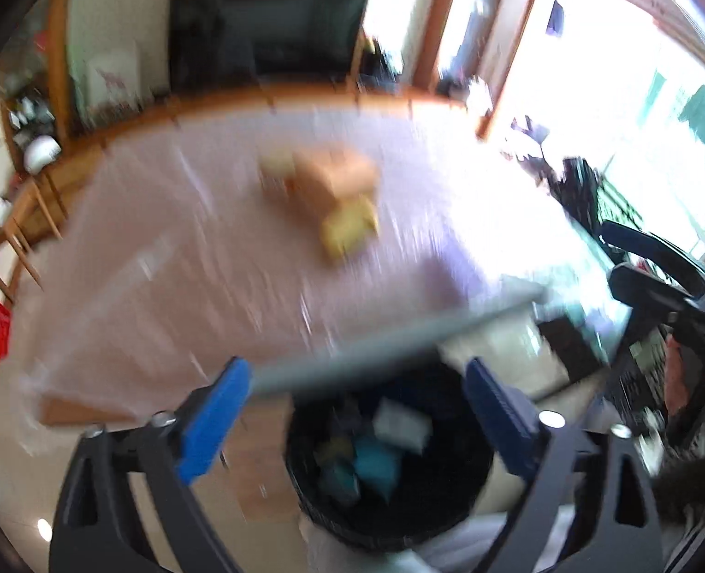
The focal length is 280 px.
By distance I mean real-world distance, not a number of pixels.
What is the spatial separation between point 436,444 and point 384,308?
0.841 ft

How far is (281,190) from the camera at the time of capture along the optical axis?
25.0 centimetres

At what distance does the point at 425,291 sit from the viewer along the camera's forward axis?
0.225 meters

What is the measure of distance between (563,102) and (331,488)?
3.651 meters

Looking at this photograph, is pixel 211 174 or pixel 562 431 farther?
pixel 211 174

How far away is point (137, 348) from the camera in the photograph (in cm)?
14.8

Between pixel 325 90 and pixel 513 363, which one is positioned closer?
pixel 513 363

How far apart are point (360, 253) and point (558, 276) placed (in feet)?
0.808

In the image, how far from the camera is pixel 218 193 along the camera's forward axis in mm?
261

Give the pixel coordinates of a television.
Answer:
(265, 27)

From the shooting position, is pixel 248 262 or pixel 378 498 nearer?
pixel 248 262

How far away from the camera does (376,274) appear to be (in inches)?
8.93

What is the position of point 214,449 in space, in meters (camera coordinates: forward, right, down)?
(0.070, -0.043, 0.050)

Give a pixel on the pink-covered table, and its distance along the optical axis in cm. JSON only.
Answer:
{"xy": [219, 272], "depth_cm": 20.1}

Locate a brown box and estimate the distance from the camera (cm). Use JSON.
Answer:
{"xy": [335, 175], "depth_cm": 23.2}

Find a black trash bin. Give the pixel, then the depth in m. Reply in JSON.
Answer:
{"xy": [390, 466], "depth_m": 0.347}

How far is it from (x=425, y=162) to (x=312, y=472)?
0.463 metres

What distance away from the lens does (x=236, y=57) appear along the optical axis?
116.5 centimetres

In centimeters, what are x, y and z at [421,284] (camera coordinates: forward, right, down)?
(22.9, 5.6, -0.1)

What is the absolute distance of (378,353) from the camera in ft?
0.545

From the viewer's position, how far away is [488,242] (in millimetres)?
286
